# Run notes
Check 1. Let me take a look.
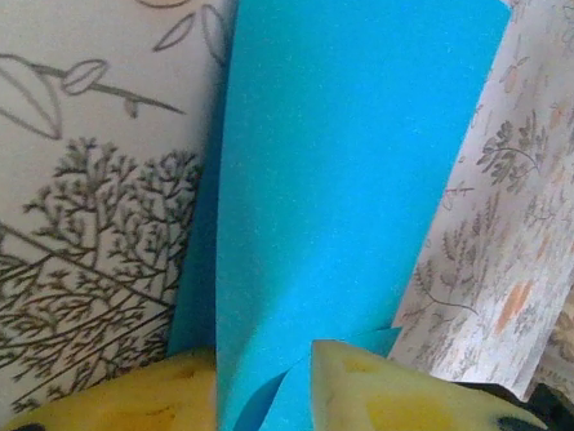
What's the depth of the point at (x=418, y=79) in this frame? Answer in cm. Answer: 11.9
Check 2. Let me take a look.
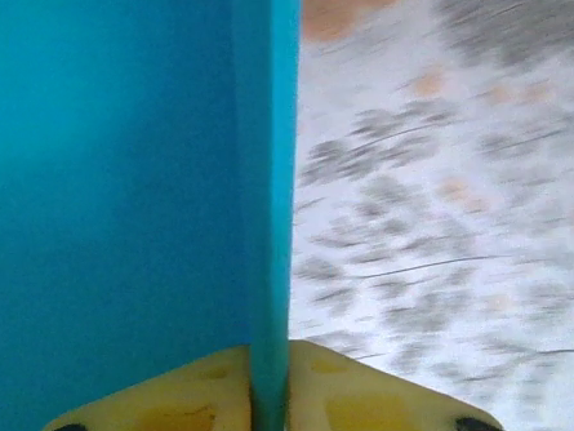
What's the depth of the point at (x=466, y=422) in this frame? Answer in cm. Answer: 6.6
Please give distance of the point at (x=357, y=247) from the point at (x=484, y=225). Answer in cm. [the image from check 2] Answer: 7.9
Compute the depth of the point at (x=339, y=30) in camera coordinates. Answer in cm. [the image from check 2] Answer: 28.6
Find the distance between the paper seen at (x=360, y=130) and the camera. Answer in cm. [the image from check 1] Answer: 10.8
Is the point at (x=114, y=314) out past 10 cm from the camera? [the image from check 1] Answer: Nope.
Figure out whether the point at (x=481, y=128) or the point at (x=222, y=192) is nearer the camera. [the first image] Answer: point at (x=222, y=192)
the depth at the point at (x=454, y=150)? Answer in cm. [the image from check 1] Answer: 15.2
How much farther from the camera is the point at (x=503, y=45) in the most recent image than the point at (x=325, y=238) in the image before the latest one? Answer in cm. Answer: 20.2
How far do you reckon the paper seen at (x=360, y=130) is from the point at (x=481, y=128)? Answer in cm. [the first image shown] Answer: 8.3
